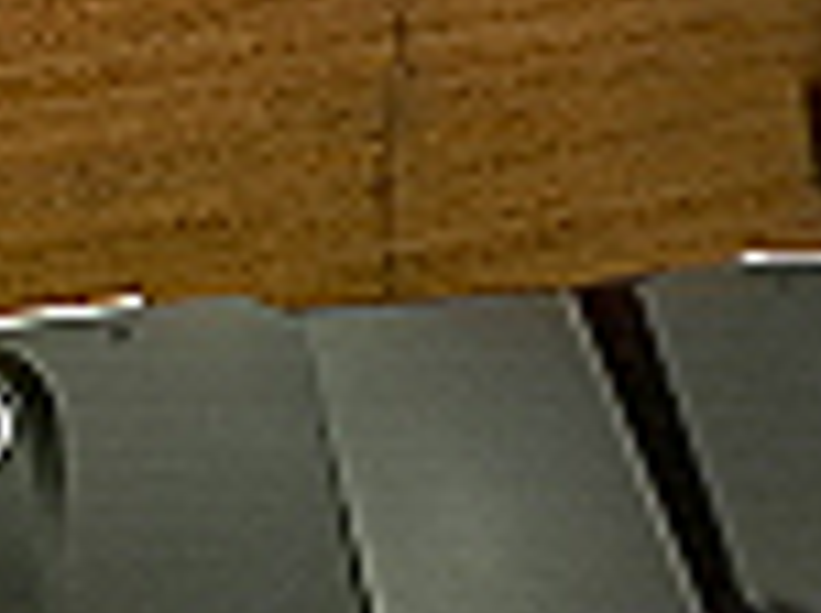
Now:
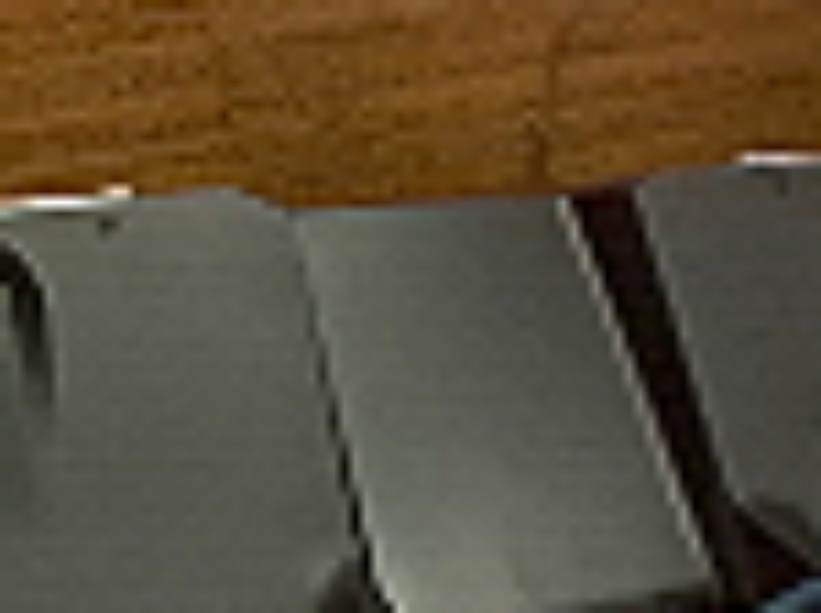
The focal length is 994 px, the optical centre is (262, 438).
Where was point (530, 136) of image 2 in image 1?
[534, 225]
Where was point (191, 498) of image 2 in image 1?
[203, 609]
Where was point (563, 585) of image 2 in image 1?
out of view
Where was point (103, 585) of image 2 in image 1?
out of view
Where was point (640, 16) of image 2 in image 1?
[639, 103]
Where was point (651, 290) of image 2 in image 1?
[661, 394]
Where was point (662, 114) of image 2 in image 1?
[663, 203]
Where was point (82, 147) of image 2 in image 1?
[91, 238]
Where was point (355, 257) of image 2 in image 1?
[364, 357]
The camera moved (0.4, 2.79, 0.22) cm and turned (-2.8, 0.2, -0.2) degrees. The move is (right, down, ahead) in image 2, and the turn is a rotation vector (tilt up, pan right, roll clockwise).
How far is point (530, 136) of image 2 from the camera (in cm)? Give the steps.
In image 1: (534, 225)
Lens distortion: small
With the camera's turn undone = (534, 225) rotated by (2.8, -0.2, 0.2) degrees = (534, 175)
Disparity in y = 175 - 136 = 39 px
Pixels from centre = 175 - 438 = -263 px
Depth = (focal length * move down - pixels from centre * move ahead) / disparity = (994 * 2.79 - (-263) * 0.22) / 39 = (2773.26 - (-57.86)) / 39 = 2831.12 / 39 = 72.6 cm
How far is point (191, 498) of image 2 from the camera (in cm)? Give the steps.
In image 1: (203, 609)
Lens distortion: small
With the camera's turn undone = (203, 609) rotated by (2.8, -0.2, 0.2) degrees = (199, 559)
Disparity in y = 559 - 498 = 61 px
Pixels from centre = 559 - 438 = 121 px
Depth = (focal length * move down - pixels from centre * move ahead) / disparity = (994 * 2.79 - 121 * 0.22) / 61 = (2773.26 - 26.62) / 61 = 2746.64 / 61 = 45.0 cm
